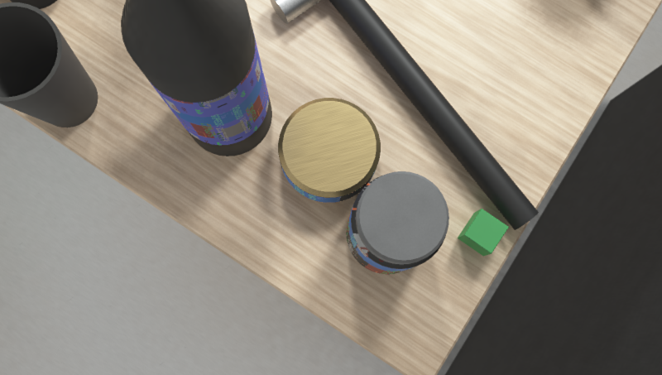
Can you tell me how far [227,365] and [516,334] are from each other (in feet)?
2.139

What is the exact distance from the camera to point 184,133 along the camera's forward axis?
553 mm

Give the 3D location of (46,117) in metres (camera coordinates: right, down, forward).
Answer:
(-0.229, -0.056, 0.507)

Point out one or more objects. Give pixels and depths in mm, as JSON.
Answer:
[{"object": "cube", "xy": [482, 233], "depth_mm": 515}, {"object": "can", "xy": [328, 150], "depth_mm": 516}, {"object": "jar", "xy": [397, 223], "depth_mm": 430}, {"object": "cup", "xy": [27, 61], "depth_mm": 521}]

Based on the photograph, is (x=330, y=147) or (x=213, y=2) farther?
(x=330, y=147)

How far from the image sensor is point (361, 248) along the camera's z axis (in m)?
0.446

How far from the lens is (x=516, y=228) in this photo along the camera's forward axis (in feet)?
1.725

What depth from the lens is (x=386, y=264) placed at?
17.44 inches

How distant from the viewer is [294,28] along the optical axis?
57.2 centimetres

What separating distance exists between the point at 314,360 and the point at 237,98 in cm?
109.8

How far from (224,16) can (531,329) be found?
890mm

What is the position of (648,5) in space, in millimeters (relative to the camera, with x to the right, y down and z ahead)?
(293, -168, 583)

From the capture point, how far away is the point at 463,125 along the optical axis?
1.753 feet

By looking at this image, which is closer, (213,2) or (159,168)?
(213,2)

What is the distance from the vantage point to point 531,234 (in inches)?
57.70

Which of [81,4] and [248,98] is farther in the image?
[81,4]

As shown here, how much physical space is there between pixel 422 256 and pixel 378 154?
12.1 centimetres

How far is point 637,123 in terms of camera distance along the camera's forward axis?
1.223 m
